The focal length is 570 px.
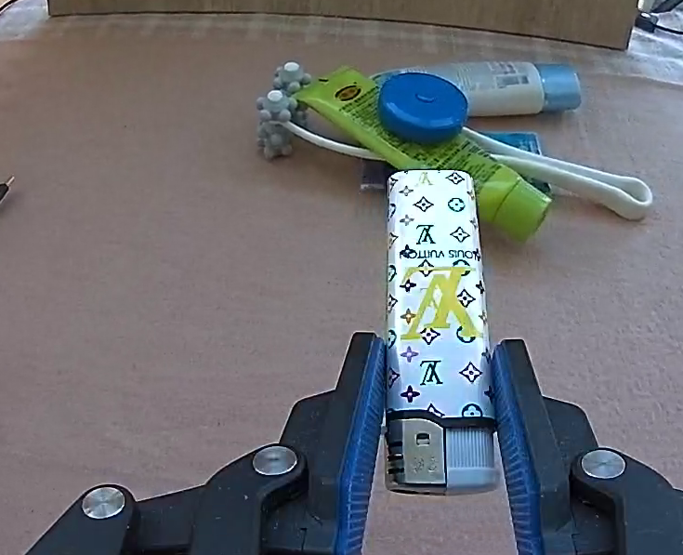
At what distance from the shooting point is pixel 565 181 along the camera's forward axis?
0.30 metres

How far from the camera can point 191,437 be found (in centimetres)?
23.2

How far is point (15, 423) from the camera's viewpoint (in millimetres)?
231

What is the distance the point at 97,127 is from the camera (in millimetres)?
359

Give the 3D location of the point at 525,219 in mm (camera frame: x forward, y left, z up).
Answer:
(270, -90, 28)

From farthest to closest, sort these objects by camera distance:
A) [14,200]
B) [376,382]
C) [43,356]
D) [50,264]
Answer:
[14,200] > [50,264] > [43,356] > [376,382]

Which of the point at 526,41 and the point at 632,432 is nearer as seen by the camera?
the point at 632,432

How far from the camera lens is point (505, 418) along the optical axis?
0.10m

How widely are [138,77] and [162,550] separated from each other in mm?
395

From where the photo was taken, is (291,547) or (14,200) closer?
(291,547)

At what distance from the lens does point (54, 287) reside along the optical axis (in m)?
0.28

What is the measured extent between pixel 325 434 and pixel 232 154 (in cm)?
27.7

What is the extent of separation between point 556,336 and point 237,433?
0.15m

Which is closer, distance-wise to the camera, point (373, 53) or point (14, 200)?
point (14, 200)

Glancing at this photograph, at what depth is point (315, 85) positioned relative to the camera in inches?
12.74

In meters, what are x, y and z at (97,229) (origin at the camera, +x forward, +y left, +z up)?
(0.304, 0.140, 0.023)

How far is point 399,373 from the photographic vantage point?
4.69 inches

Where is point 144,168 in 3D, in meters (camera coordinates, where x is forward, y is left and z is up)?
(0.333, 0.123, 0.063)

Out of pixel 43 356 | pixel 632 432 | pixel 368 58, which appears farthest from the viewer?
pixel 368 58

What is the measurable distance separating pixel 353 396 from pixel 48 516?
0.19m

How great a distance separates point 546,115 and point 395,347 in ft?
1.00

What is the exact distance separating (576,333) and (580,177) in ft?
0.32

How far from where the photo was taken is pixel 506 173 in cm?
27.6
